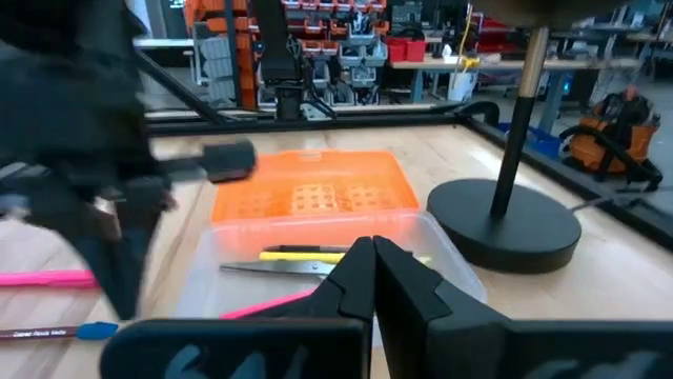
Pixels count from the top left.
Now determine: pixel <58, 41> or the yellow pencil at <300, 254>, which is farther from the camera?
yellow pencil at <300, 254>
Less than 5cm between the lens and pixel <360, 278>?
No
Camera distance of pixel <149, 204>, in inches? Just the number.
8.0
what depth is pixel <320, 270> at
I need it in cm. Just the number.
29.3
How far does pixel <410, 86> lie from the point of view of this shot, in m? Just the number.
2.473
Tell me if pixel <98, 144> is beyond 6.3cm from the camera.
Yes
